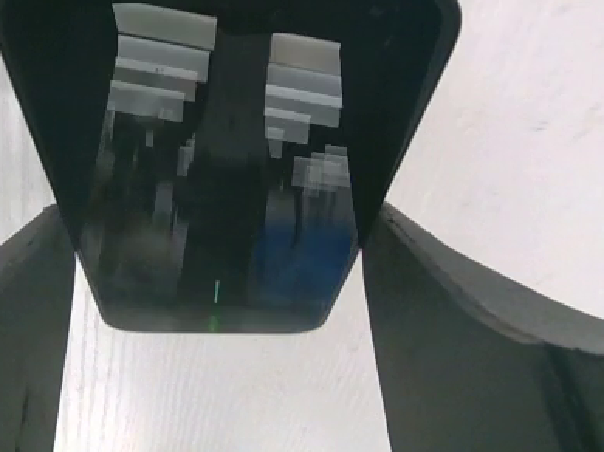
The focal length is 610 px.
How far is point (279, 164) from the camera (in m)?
0.12
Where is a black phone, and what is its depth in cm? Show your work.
Position in the image: (223, 96)
Endpoints: (32, 132), (408, 143)
Apparent span = sqrt((408 - 32)^2 + (143 - 132)^2) = 376 px
True span: about 7.1 cm
Depth = focal length * true span / apparent span = 610 * 7.1 / 376 = 11.5 cm
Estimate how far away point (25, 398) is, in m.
0.10
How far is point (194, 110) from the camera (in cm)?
10.9
